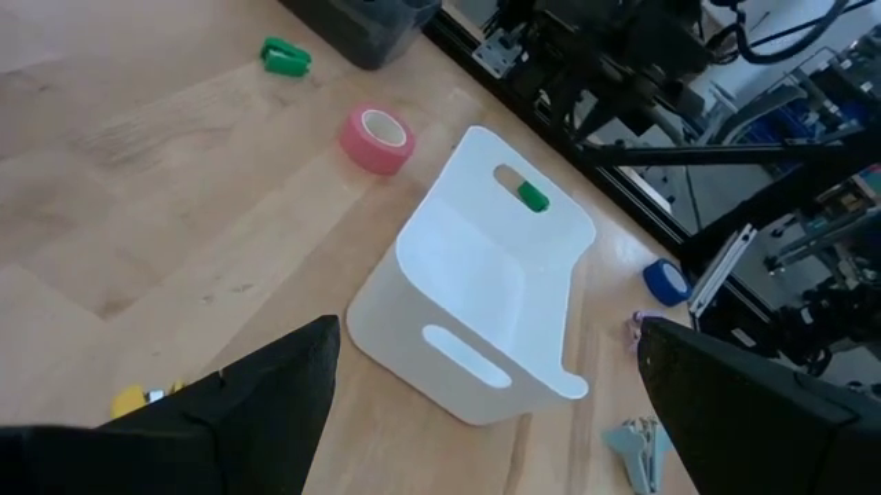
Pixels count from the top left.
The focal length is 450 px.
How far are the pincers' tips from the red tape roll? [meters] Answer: 0.287 metres
